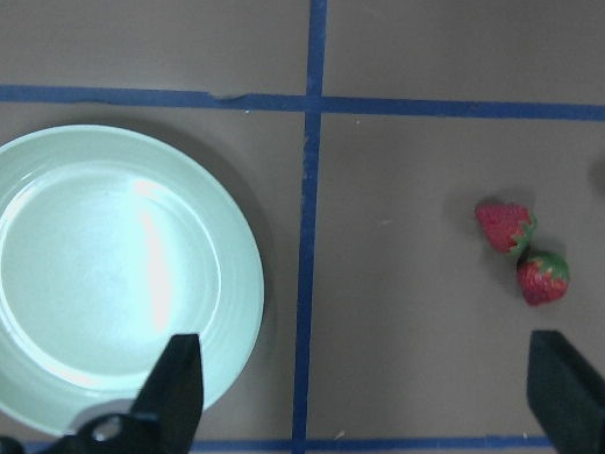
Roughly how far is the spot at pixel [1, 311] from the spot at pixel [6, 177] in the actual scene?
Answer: Approx. 8.8 centimetres.
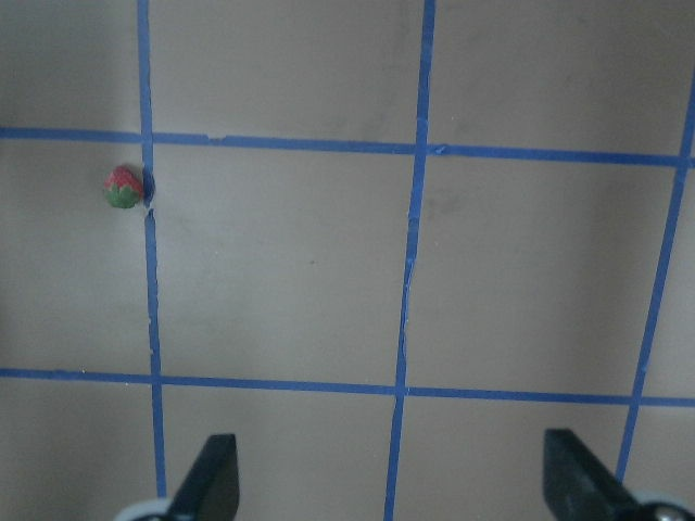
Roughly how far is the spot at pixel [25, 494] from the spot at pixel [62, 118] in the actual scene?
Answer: Approx. 39.9 centimetres.
